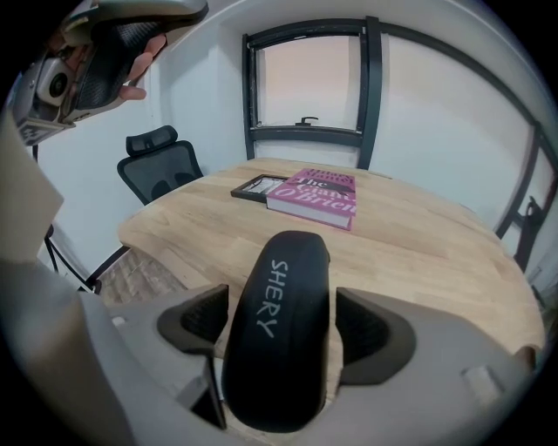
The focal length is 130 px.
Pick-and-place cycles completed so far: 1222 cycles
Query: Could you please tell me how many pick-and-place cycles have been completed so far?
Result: So far, 1222 pick-and-place cycles have been completed.
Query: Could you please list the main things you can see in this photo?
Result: I can see a wooden table, a pink and purple book, a dark framed item beside it, a black office chair, a window, and a black rounded object held by a gripper.
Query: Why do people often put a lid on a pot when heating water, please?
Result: A lid traps heat and steam, so the water comes to a boil faster and uses less energy.
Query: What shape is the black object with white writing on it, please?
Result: A rounded oblong
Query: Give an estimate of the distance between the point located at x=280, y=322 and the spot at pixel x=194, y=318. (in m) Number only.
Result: 0.053
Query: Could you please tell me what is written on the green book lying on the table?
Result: The book is actually pink and purple rather than green, and its cover reads "The Giant, O'Brien".
